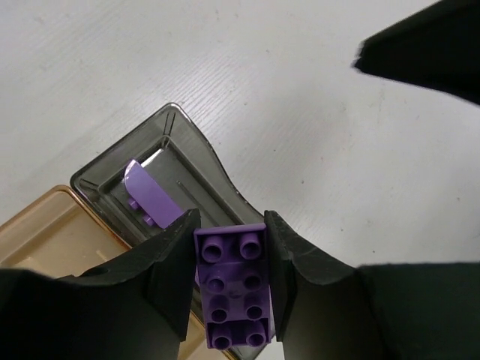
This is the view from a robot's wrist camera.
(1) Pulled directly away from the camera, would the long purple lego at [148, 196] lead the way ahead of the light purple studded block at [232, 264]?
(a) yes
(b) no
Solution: (a) yes
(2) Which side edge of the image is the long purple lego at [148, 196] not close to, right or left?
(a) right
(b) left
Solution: (a) right
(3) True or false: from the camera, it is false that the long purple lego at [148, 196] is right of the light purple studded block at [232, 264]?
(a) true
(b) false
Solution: (a) true
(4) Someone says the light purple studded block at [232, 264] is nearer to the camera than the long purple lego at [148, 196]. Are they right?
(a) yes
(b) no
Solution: (a) yes
